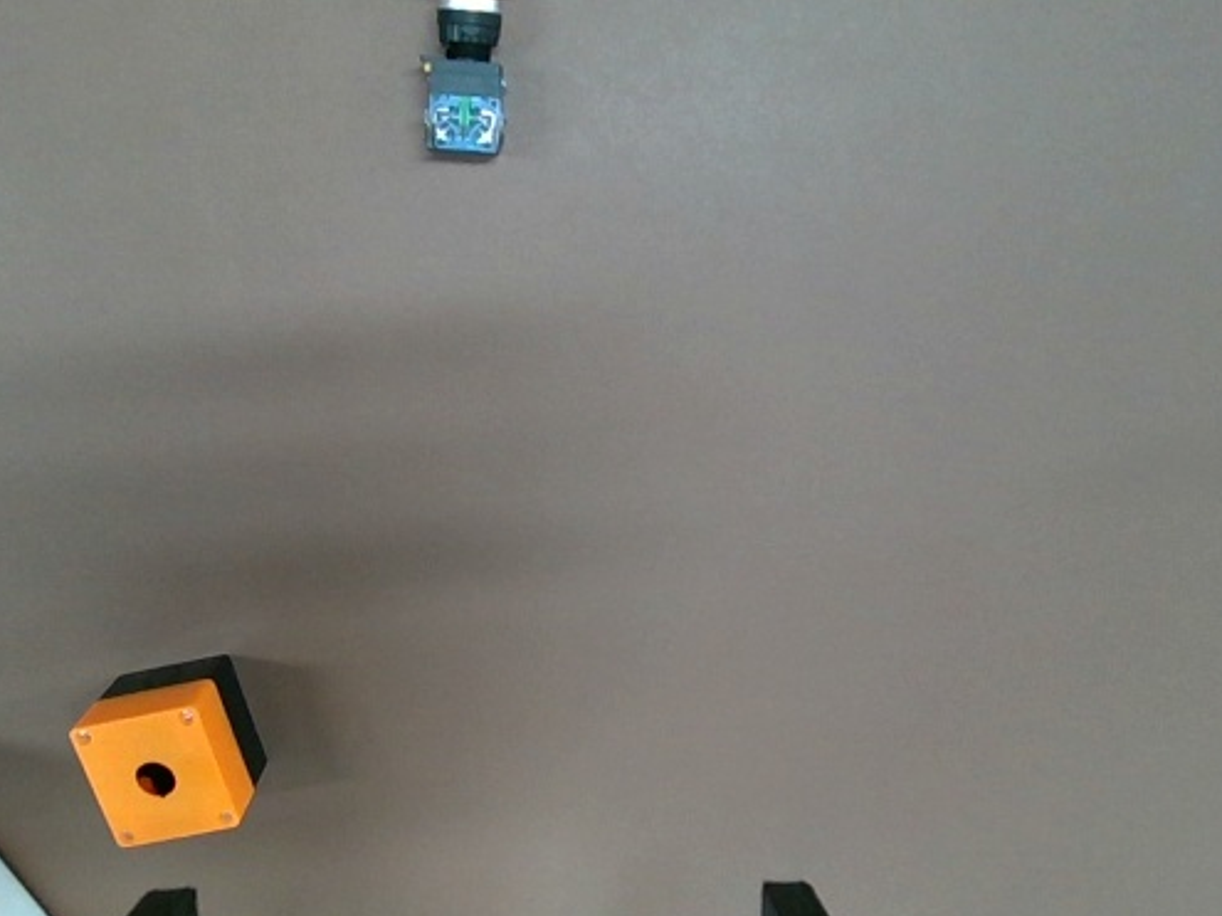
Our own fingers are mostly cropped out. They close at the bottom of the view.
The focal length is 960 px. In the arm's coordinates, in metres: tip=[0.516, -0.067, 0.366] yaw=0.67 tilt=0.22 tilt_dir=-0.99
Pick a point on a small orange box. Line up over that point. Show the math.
Small orange box: pixel (169, 749)
Spot straight below the gripper: (529, 436)
Offset right in the picture ≈ -0.193 m
Offset up in the picture ≈ -0.153 m
Picture right, in the arm's axes = (cos(yaw), sin(yaw)) = (cos(0.67), sin(0.67)) = (0.784, 0.621)
Picture up, in the arm's axes = (-sin(yaw), cos(yaw)) = (-0.621, 0.784)
Move = offset right × picture right + offset up × picture up = -0.193 × (0.784, 0.621) + (-0.153) × (-0.621, 0.784) = (-0.056, -0.240) m
Target = tip + move = (0.516, -0.067) + (-0.056, -0.240) = (0.460, -0.307) m
Length of the move = √((-0.056)² + (-0.240)²) = 0.246 m
Lined up already (within 0.02 m)? 0.246 ≥ 0.02, so no
